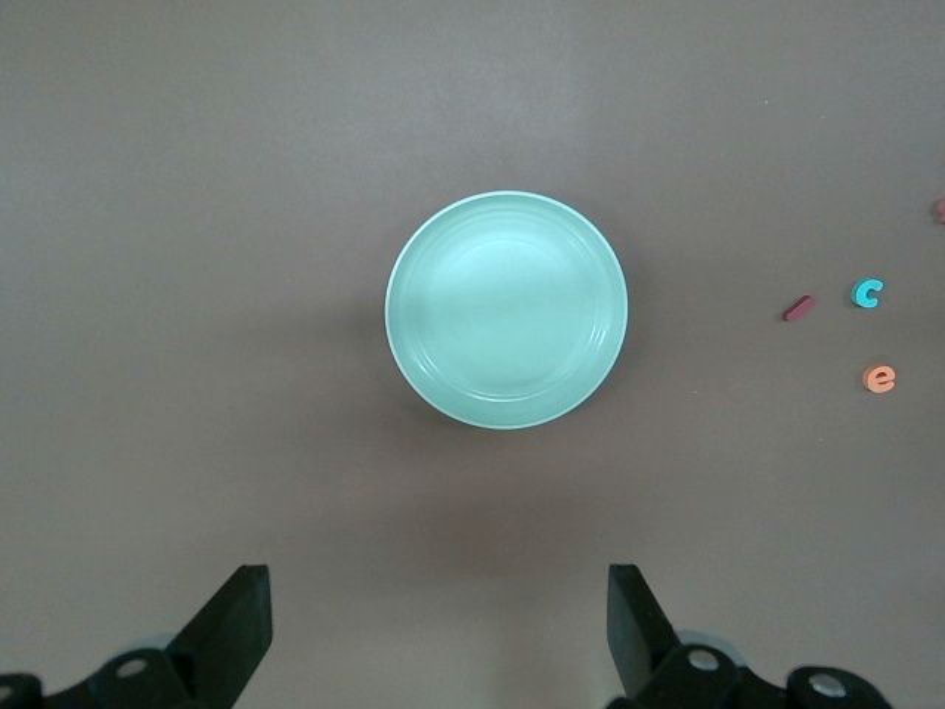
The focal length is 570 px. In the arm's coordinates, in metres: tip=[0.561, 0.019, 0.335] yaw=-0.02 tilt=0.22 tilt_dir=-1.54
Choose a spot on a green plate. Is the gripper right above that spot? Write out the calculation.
Green plate: pixel (507, 310)
Going straight down, the gripper lands at: (458, 312)
Error right in the image ≈ 0.041 m
Error up in the image ≈ 0.000 m
Image right, in the arm's axes = (cos(yaw), sin(yaw)) = (cos(-0.02), sin(-0.02)) = (1.000, -0.020)
Image up, in the arm's axes = (-sin(yaw), cos(yaw)) = (0.020, 1.000)
Move = error right * image right + error up * image up = 0.041 * (1.000, -0.020) + 0.000 * (0.020, 1.000) = (0.041, -0.001) m
Goal = tip + move = (0.561, 0.019) + (0.041, -0.001) = (0.602, 0.018) m
Distance to move = sqrt(0.041^2 + (-0.001)^2) = 0.041 m
Lined up (within 0.02 m)? 0.041 >= 0.02, so no
